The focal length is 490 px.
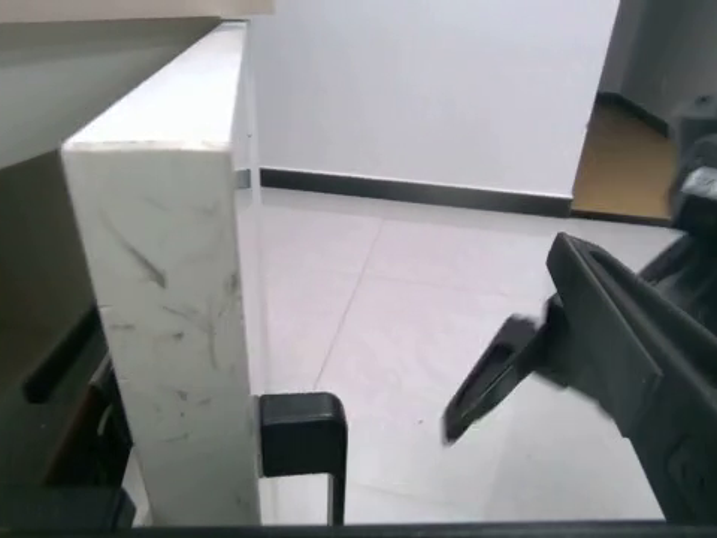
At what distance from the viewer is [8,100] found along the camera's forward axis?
216 mm

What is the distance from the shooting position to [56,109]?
0.25 m

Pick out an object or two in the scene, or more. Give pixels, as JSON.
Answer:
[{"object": "cabinet door", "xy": [166, 299]}]

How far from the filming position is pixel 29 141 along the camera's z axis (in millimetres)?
235

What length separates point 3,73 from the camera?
20.8 centimetres

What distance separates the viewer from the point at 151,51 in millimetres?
318

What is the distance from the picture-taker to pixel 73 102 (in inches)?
10.27
